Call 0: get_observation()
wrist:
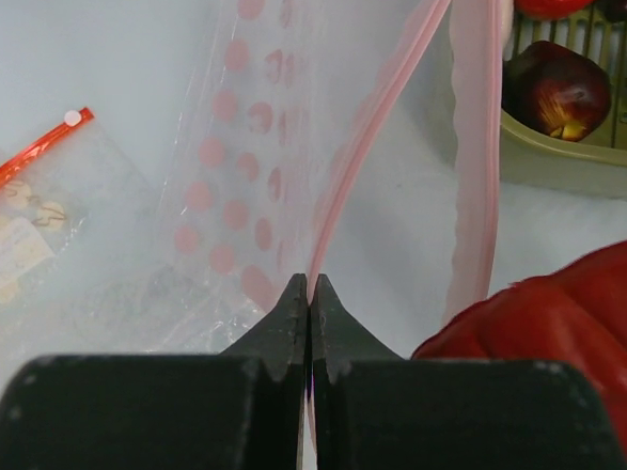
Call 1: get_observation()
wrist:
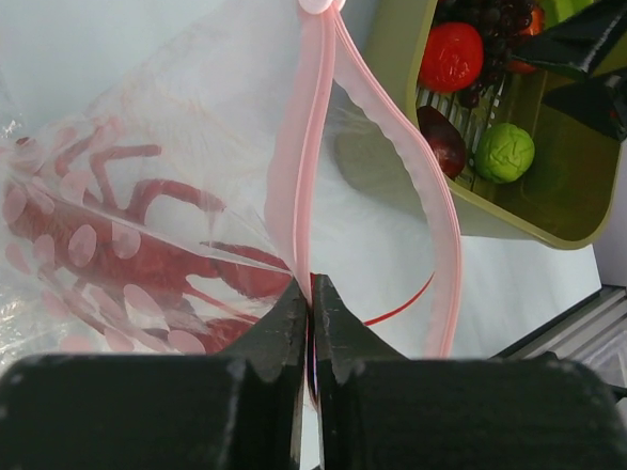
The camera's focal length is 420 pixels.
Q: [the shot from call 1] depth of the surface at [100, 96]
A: Its depth is about 37 centimeters.
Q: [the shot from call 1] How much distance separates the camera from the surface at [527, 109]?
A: 55 centimeters from the camera.
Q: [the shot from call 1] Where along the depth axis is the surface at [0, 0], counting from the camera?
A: Around 34 centimeters.
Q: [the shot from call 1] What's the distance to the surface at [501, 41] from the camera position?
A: Around 48 centimeters.
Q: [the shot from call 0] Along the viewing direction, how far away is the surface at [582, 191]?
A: About 37 centimeters.
